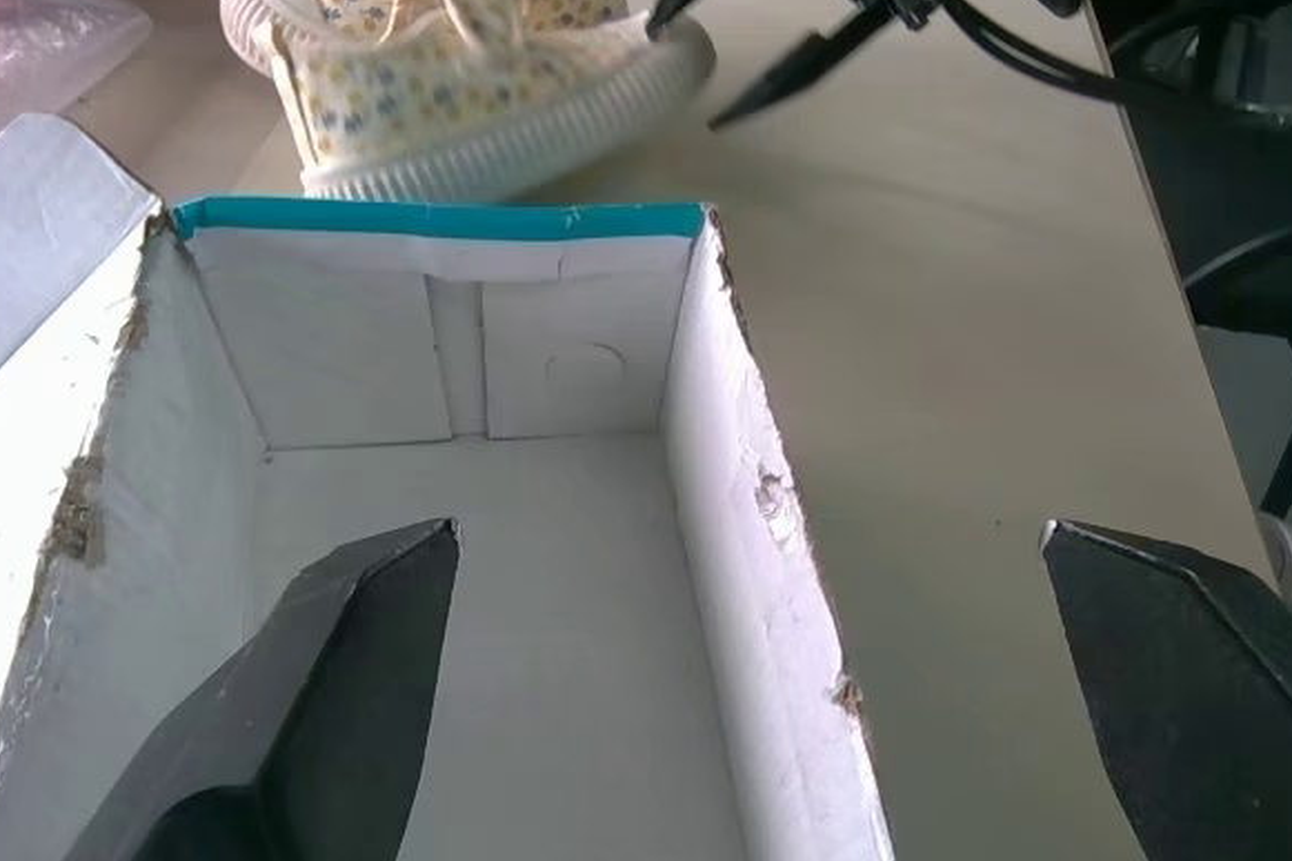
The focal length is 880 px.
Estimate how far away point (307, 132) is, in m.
0.282
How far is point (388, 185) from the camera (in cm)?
27.0
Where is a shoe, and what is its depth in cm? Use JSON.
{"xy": [468, 103], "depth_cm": 28.4}
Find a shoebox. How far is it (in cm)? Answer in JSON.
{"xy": [621, 450], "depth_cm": 26.0}
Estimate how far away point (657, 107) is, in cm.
32.0
